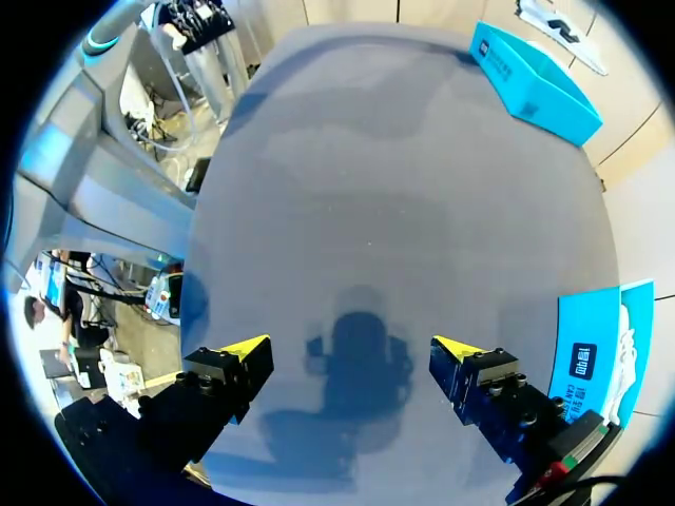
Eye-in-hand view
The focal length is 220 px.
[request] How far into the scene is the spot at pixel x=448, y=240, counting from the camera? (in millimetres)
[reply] Roughly 286 millimetres.
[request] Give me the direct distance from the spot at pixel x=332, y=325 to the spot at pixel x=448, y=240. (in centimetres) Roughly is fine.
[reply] Roughly 19 centimetres.
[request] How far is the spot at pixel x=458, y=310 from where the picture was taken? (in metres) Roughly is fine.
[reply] Roughly 0.27 metres.
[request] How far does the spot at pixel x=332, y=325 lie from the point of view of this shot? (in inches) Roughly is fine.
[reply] Roughly 11 inches.
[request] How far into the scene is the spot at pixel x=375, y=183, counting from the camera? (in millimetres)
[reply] Roughly 309 millimetres.
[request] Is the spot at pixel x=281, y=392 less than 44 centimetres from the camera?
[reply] Yes.
